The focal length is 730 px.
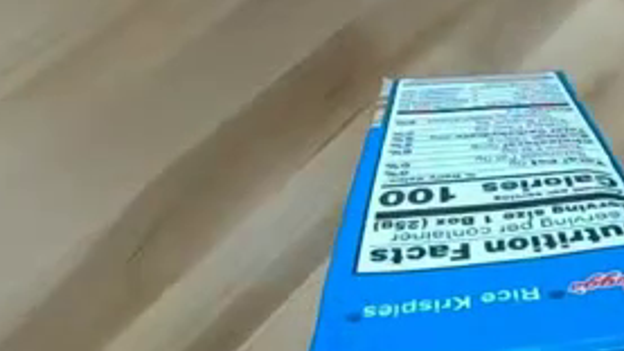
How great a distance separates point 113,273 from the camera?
1.195 feet

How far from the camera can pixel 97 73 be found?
39.2 centimetres

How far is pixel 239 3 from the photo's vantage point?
0.428 metres

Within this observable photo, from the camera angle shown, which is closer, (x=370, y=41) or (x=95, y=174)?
(x=95, y=174)

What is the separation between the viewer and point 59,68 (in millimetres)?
387

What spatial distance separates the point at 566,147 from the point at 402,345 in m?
0.053

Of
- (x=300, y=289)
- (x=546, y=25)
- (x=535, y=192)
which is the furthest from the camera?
(x=546, y=25)

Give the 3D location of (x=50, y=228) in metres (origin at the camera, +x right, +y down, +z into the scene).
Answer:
(-0.119, 0.026, 0.362)

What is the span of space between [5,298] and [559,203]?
12.28 inches

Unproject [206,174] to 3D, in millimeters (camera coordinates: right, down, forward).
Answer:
(-53, 0, 393)

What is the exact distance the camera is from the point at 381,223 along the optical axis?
0.091m

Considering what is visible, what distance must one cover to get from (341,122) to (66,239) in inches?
6.20

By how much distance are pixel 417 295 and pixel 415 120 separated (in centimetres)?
5.6

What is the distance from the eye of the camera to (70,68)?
1.274 feet

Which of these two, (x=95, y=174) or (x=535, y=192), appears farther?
(x=95, y=174)

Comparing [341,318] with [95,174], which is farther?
[95,174]

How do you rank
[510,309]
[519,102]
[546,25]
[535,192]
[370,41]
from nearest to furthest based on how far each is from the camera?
[510,309] < [535,192] < [519,102] < [370,41] < [546,25]

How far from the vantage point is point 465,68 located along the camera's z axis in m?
0.465

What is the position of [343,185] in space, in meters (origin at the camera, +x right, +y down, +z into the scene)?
(0.019, 0.006, 0.415)

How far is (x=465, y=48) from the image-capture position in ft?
1.542

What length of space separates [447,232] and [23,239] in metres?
0.309

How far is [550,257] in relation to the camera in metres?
0.077

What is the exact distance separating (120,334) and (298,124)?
0.145 meters
